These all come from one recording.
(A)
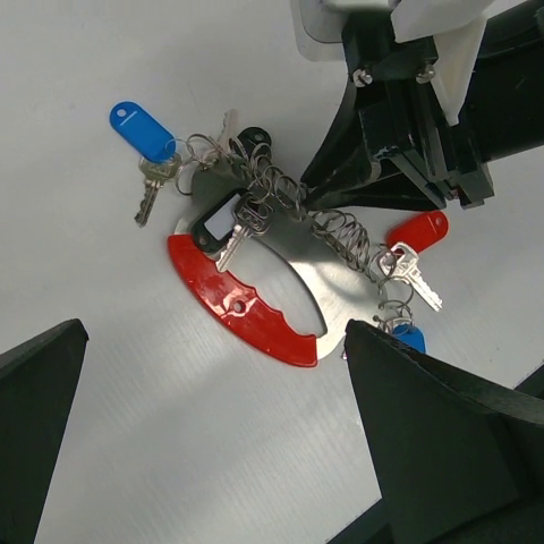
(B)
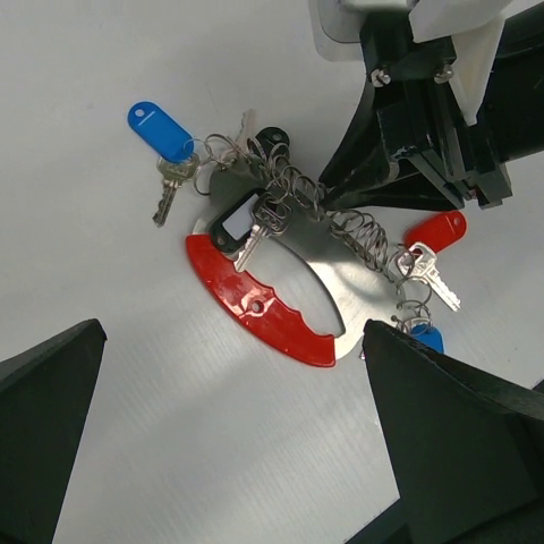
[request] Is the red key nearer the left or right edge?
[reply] right
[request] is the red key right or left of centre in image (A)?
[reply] right
